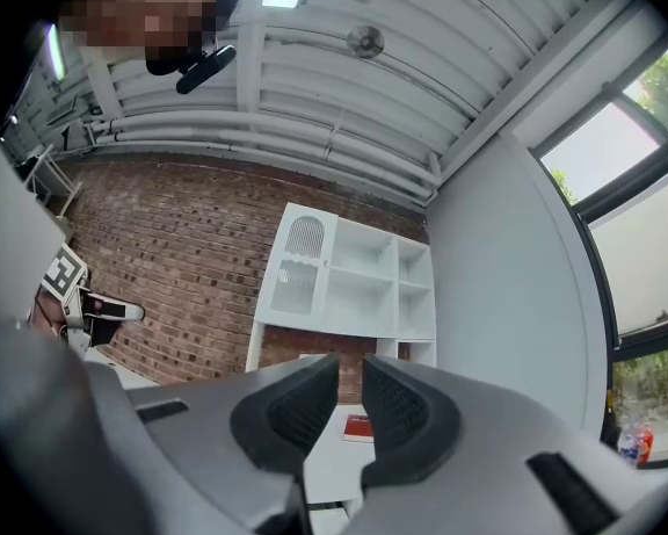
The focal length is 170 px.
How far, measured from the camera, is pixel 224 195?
1.248 meters

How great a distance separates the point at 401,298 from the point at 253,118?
1.751 m

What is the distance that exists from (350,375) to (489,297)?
3.450 feet

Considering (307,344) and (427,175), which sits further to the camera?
(427,175)

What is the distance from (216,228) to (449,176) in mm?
2123

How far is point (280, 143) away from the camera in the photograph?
47.79 inches

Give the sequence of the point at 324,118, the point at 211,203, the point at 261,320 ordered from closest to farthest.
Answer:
1. the point at 261,320
2. the point at 211,203
3. the point at 324,118

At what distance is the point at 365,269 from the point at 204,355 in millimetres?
1180

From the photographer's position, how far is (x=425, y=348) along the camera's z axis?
0.956 meters

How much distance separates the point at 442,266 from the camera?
1.390 metres

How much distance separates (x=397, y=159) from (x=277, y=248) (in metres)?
1.153

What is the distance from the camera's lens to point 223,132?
1.127 m

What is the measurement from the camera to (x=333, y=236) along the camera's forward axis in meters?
0.966

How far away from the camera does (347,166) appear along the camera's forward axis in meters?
1.350

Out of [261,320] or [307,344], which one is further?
[307,344]

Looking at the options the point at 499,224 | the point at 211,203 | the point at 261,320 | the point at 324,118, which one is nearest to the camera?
the point at 261,320

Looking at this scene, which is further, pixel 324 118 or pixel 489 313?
pixel 324 118

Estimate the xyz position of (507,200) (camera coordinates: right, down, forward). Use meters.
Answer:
(1.199, -0.481, 0.843)

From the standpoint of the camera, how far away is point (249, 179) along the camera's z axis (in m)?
1.363

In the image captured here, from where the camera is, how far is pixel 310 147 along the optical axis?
1250 millimetres

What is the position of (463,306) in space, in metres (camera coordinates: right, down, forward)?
(0.948, 0.294, 1.076)

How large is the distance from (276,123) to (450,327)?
6.662 ft

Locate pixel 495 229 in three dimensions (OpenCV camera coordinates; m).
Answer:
(1.129, -0.276, 0.924)
